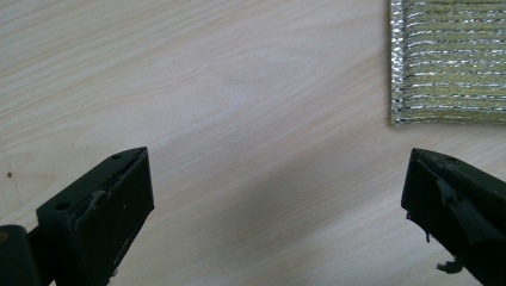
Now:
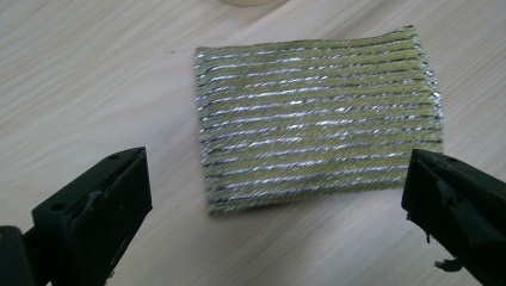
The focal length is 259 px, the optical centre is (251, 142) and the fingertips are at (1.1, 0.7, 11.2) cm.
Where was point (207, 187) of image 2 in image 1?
[393, 98]
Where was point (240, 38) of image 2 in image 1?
out of view
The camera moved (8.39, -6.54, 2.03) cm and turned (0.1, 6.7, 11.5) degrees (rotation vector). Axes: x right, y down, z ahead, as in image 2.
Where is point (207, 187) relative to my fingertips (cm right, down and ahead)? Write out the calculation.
In image 1: (393, 98)
Lens distortion: small
Without the rotation = (393, 98) rotated by (-0.1, -6.7, -11.5) degrees = (345, 78)
Parallax in x = 345 - 207 = 138 px
Pixels from centre = 345 - 251 = 94 px
Depth = (focal length * move right - pixels from centre * move ahead) / parallax = (259 * 8.39 - 94 * 2.03) / 138 = (2173.01 - 190.82) / 138 = 1982.19 / 138 = 14.4 cm
Right of the camera = (x - centre x) * depth / focal length = (207 - 251) * 14.4 / 259 = -2.4 cm
Down from the camera = (y - centre y) * depth / focal length = (187 - 142) * 14.4 / 259 = 2.5 cm
From the fingertips = (right, down, depth) - fingertips = (-2.4, 2.5, 14.4) - (1.1, 0.7, 11.2) = (-3.5, 1.8, 3.2) cm
Would the fingertips close on that exact spot? no
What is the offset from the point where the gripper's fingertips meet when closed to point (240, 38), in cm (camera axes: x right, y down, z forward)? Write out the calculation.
In image 1: out of view, so can't triangulate
Depth ~ 16.0 cm
Right of the camera = (x - centre x) * depth / focal length = (240 - 251) * 16.0 / 259 = -0.7 cm
Down from the camera = (y - centre y) * depth / focal length = (38 - 142) * 16.0 / 259 = -6.4 cm
From the fingertips = (right, down, depth) - fingertips = (-0.7, -6.4, 16.0) - (1.1, 0.7, 11.2) = (-1.8, -7.1, 4.8) cm
Would the fingertips close on that exact spot? no
